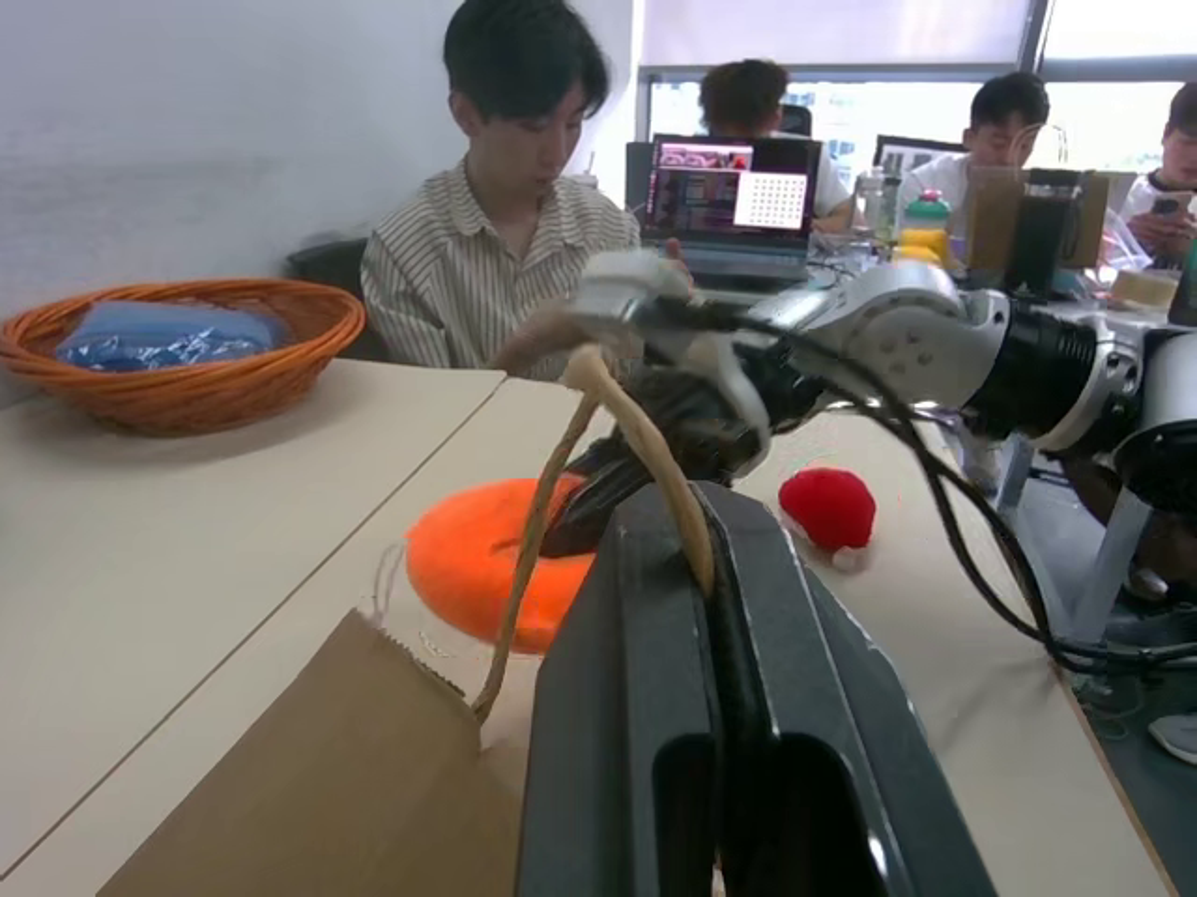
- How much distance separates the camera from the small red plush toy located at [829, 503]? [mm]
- About 471 millimetres
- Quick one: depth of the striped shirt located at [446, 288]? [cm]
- About 96.3 centimetres
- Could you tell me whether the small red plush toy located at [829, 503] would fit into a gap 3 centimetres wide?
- No
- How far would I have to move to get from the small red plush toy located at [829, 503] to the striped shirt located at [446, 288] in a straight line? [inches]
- About 25.6 inches
